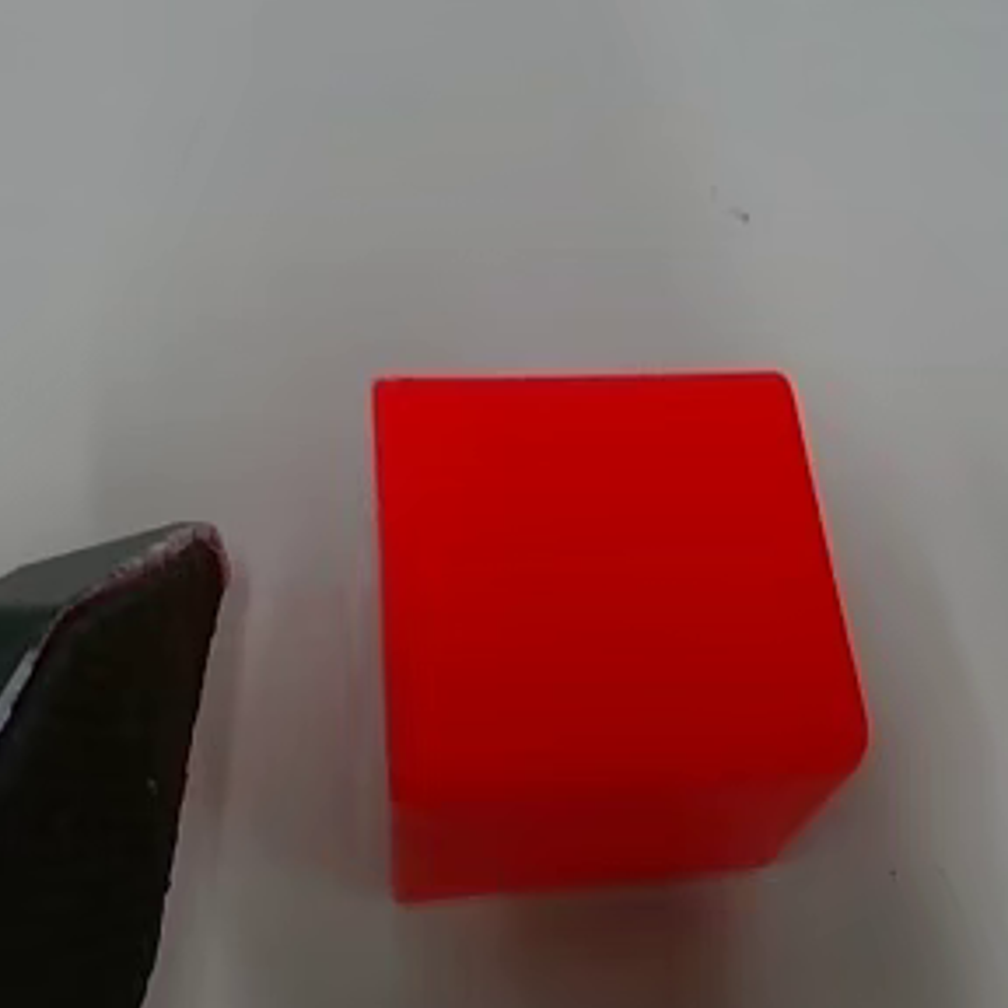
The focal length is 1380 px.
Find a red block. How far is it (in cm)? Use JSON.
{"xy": [617, 673], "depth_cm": 8.5}
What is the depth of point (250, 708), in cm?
10.7
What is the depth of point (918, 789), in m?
0.111
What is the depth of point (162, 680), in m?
0.089
